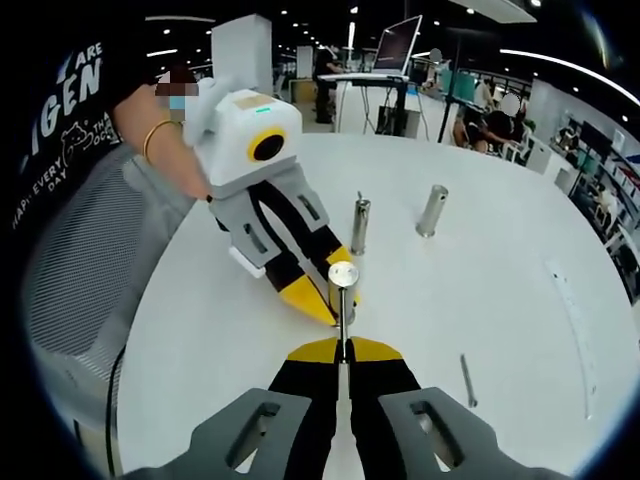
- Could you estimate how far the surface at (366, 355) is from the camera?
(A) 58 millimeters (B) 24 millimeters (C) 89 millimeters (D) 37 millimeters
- C
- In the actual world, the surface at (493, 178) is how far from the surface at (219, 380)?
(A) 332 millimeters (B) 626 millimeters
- B
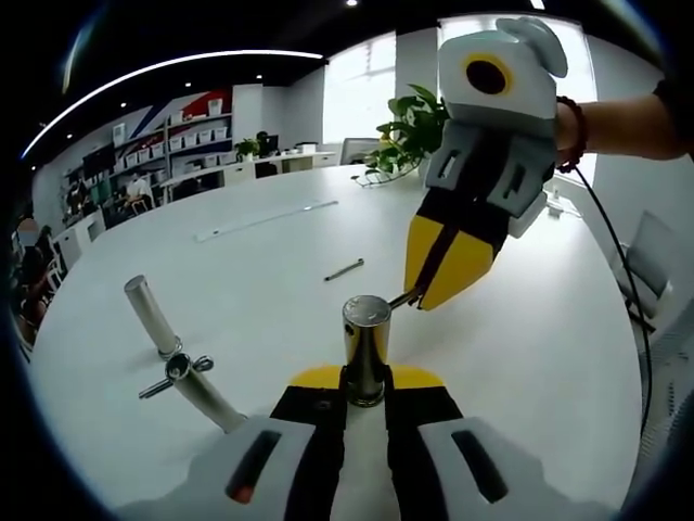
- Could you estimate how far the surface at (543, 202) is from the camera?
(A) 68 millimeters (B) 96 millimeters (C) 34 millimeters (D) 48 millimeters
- B
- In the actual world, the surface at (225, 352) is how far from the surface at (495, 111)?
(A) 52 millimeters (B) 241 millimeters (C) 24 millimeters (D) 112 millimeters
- B
